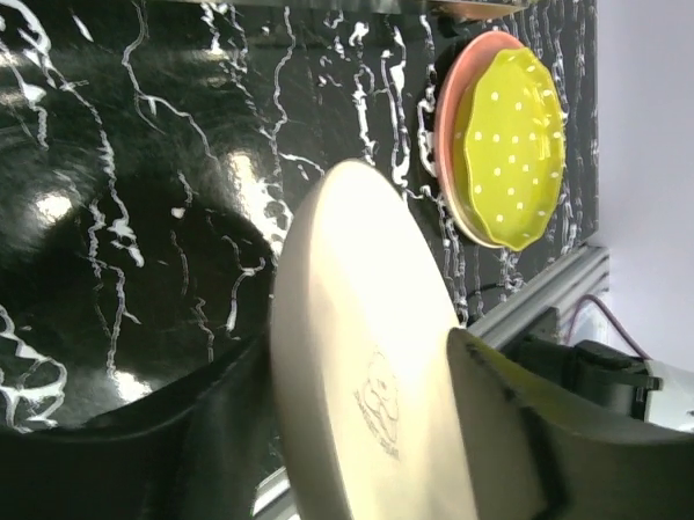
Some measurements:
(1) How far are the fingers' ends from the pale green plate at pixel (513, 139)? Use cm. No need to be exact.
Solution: Approx. 38 centimetres
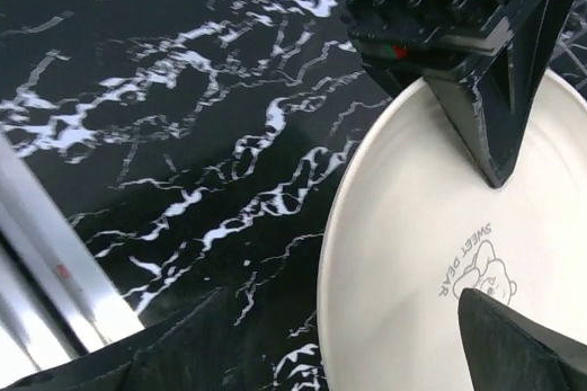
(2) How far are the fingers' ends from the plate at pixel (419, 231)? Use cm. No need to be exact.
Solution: Approx. 5 centimetres
